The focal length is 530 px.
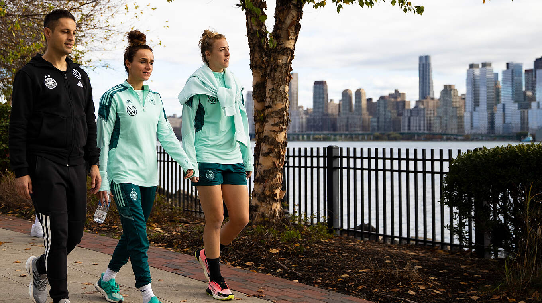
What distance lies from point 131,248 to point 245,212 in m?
1.04

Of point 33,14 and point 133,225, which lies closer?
point 133,225

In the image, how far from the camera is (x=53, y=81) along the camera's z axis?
3264mm

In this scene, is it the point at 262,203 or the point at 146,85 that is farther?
the point at 262,203

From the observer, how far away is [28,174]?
3.14 metres

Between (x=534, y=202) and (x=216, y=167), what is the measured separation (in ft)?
11.5

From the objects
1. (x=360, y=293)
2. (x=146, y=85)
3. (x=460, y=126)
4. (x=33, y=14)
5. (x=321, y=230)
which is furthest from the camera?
(x=460, y=126)

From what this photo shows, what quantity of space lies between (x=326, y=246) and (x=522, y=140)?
196 inches

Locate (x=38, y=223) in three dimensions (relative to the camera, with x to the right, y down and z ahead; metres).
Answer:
(-3.00, 0.93, 6.84)

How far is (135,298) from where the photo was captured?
4.09 meters

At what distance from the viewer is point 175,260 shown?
5750mm

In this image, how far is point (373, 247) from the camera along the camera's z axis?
7504 mm

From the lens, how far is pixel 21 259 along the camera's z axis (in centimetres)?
552

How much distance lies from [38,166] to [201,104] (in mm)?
1421

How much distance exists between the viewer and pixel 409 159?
784cm

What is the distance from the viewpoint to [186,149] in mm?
4090

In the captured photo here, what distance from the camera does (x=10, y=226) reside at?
8.14 meters

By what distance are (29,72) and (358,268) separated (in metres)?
3.84

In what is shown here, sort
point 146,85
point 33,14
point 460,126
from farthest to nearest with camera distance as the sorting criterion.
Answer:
point 460,126
point 33,14
point 146,85

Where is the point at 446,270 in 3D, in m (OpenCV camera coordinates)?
(1.96, 1.32, 5.91)

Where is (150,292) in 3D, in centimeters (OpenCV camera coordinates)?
(-83, 97, 366)

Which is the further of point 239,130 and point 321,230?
point 321,230

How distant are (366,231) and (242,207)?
4.92 metres
